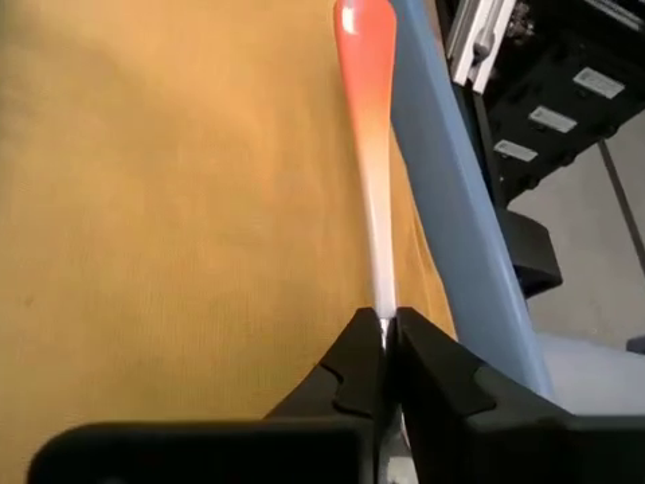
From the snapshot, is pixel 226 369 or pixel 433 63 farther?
pixel 433 63

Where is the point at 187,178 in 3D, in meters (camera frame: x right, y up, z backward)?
(-0.038, 0.018, -0.123)

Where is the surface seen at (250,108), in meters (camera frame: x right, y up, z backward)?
(-0.024, 0.044, -0.146)

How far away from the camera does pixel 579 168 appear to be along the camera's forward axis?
1.867 metres

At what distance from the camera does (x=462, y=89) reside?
8.55 inches

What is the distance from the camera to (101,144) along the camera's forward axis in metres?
0.118

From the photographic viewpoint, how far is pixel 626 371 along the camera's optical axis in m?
0.459

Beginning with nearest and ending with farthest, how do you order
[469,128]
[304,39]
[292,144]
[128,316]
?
[128,316], [292,144], [304,39], [469,128]

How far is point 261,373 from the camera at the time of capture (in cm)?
10.7

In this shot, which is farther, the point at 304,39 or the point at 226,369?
the point at 304,39

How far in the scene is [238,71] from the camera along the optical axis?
0.153 m

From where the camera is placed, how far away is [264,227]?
0.412 feet

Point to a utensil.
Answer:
(368, 160)

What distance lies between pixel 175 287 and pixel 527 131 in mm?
363

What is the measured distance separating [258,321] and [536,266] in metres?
0.114

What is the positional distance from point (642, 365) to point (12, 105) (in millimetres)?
592

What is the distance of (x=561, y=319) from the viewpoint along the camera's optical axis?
1.380 metres

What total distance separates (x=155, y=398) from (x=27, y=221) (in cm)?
5.0
